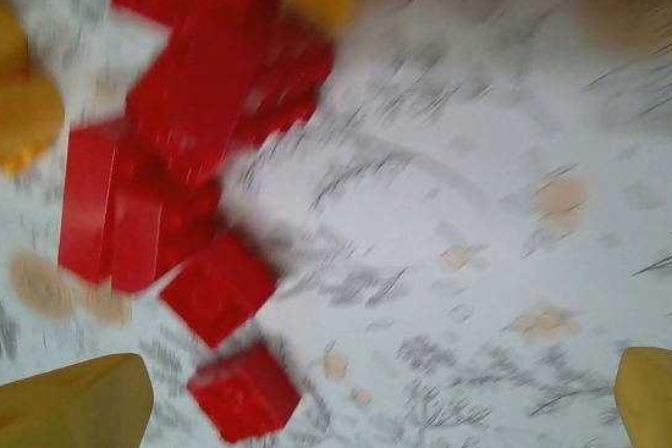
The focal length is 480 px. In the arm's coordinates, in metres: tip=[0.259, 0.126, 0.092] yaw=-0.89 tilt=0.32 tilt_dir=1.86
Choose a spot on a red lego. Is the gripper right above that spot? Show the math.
Red lego: pixel (244, 392)
Spot straight below the gripper: (447, 223)
Offset right in the picture ≈ -0.080 m
Offset up in the picture ≈ -0.079 m
Picture right, in the arm's axes = (cos(yaw), sin(yaw)) = (cos(-0.89), sin(-0.89)) = (0.629, -0.777)
Picture up, in the arm's axes = (-sin(yaw), cos(yaw)) = (0.777, 0.629)
Move = offset right × picture right + offset up × picture up = -0.080 × (0.629, -0.777) + (-0.079) × (0.777, 0.629) = (-0.112, 0.012) m
New position = tip + move = (0.259, 0.126) + (-0.112, 0.012) = (0.147, 0.138) m
Distance to move = √((-0.112)² + 0.012²) = 0.113 m
Lined up (within 0.02 m)? 0.113 ≥ 0.02, so no
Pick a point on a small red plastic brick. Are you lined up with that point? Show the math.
Small red plastic brick: pixel (166, 222)
Spot straight below the gripper: (447, 223)
Offset right in the picture ≈ -0.094 m
Offset up in the picture ≈ 0.002 m
Picture right, in the arm's axes = (cos(yaw), sin(yaw)) = (cos(-0.89), sin(-0.89)) = (0.629, -0.777)
Picture up, in the arm's axes = (-sin(yaw), cos(yaw)) = (0.777, 0.629)
Move = offset right × picture right + offset up × picture up = -0.094 × (0.629, -0.777) + 0.002 × (0.777, 0.629) = (-0.058, 0.074) m
New position = tip + move = (0.259, 0.126) + (-0.058, 0.074) = (0.201, 0.200) m
Distance to move = √((-0.058)² + 0.074²) = 0.094 m
Lined up (within 0.02 m)? 0.094 ≥ 0.02, so no
